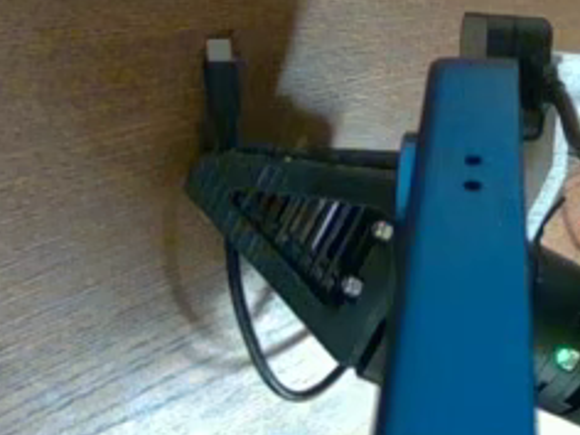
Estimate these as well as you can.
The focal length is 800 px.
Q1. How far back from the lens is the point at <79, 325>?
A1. I'd say 28.0cm.

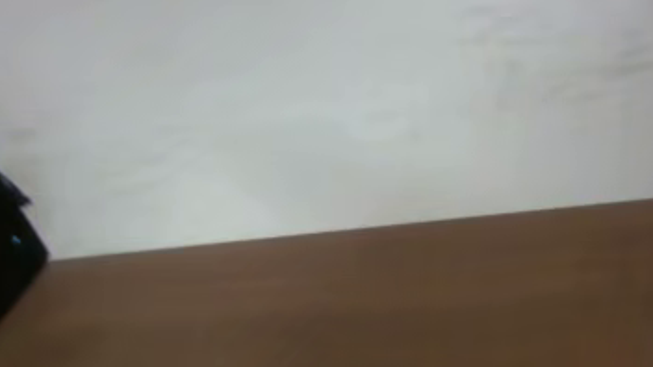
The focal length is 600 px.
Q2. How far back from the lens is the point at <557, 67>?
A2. I'd say 55.9cm.

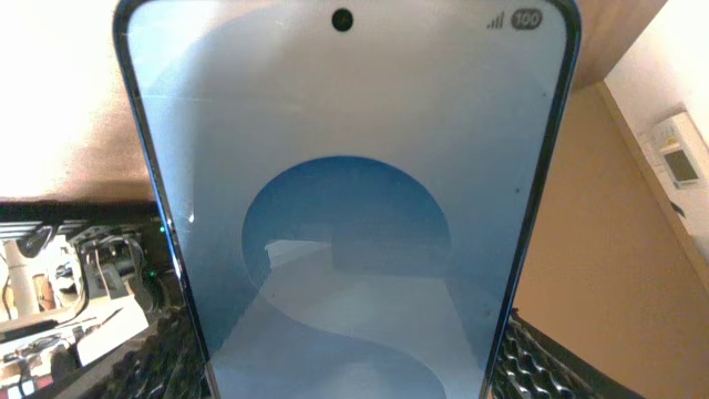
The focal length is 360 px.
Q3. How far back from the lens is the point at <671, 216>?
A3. I'd say 71.0cm.

